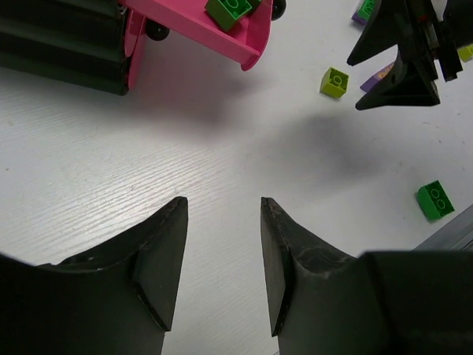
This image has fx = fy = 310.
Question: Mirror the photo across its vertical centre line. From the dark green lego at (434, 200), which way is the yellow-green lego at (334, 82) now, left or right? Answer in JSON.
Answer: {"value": "right"}

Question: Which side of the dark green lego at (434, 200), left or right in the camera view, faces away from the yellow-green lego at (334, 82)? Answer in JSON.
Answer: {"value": "right"}

